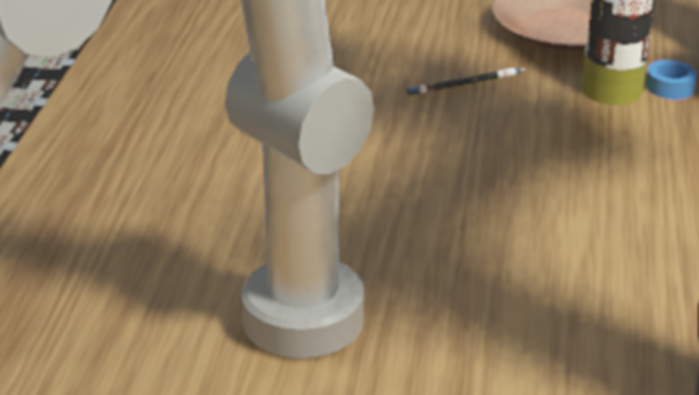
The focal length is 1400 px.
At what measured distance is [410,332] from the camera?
1.057 metres

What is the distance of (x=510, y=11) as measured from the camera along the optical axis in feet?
4.913

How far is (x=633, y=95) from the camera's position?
1.351 meters

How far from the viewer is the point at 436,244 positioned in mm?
1153

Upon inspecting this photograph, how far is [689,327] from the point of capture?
3.482 feet

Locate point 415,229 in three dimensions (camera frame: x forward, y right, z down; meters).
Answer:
(1.173, 0.055, 0.027)

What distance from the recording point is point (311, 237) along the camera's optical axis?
0.992 meters

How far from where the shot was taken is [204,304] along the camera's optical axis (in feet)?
3.563

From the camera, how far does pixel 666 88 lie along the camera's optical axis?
135.8cm
